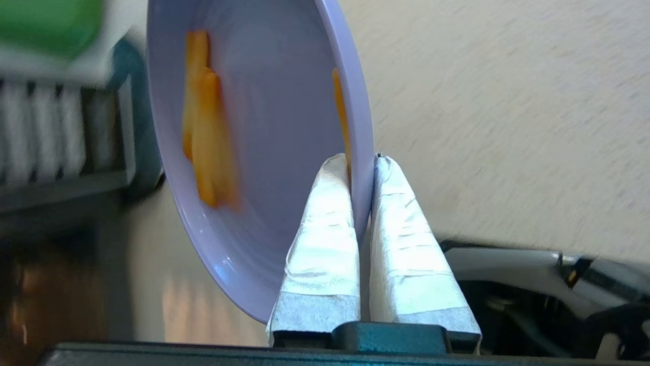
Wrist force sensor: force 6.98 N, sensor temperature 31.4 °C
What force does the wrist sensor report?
The wrist sensor reports a force of 6.98 N.
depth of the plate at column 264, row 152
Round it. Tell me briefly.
Somewhere near 18 cm.
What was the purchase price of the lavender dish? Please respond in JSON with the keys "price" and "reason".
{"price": null, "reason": "The purchase price cannot be determined from the photo."}
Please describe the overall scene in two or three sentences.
A gripper with two fingers wrapped in silvery-white tape is holding the rim of a shallow lavender dish that contains several orange, stick-shaped pieces. A pale, speckled surface fills much of the right side of the view. The left side is blurred and includes a green object and a dark rack-like structure.
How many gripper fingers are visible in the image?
Two gripper fingers are visible.
